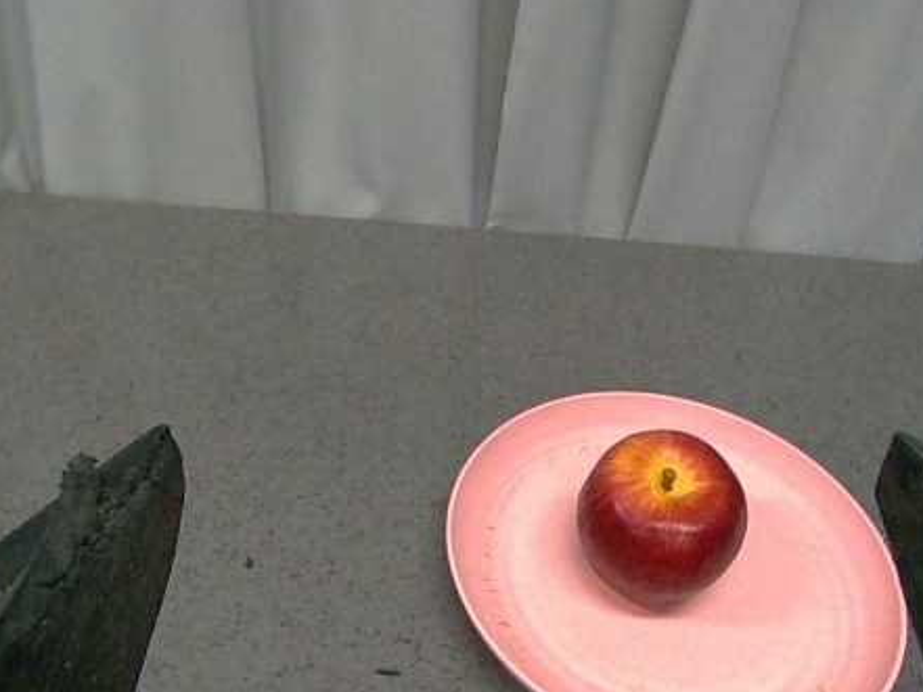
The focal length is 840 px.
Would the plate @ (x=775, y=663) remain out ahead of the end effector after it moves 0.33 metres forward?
no
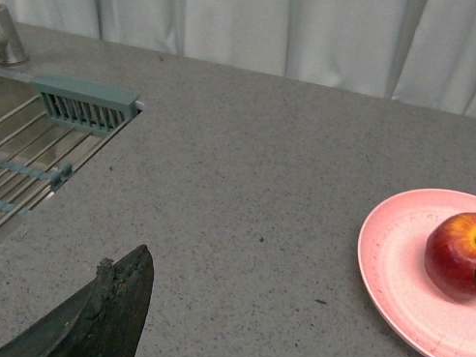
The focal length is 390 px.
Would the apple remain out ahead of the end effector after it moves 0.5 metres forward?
no
